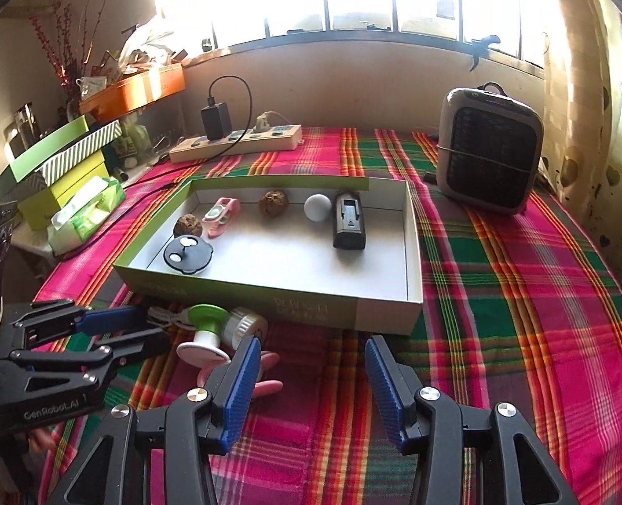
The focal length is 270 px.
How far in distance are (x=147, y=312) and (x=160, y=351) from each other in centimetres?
4.8

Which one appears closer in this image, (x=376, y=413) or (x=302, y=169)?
(x=376, y=413)

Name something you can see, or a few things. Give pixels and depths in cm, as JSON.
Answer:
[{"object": "shallow green-sided box", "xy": [286, 298], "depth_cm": 15.7}, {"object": "black battery", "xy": [349, 226], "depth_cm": 21.6}, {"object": "white ball", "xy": [318, 207], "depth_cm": 24.4}, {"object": "grey heater", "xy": [488, 155], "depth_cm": 21.9}, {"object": "power strip", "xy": [238, 142], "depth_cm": 42.5}, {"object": "green-and-white spool", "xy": [207, 327], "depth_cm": 15.1}]

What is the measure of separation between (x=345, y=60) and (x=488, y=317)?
53.4cm

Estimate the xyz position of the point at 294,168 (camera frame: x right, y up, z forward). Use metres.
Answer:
(-0.021, 0.112, 0.349)

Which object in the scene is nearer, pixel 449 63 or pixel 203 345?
pixel 203 345

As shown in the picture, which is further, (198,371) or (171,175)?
(171,175)

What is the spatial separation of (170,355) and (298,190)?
0.19m

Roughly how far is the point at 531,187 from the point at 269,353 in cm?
29.8

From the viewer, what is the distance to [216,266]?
22.3 centimetres

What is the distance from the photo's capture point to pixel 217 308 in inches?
6.00

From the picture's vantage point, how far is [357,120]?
1.735 ft

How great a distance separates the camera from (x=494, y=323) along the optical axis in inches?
6.19

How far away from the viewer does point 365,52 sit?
43.1 cm

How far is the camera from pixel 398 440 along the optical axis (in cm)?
6.1

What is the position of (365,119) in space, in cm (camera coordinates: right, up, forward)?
(11.5, 28.8, 52.4)

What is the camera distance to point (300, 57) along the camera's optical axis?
469mm

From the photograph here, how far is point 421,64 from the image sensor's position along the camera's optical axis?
414 mm
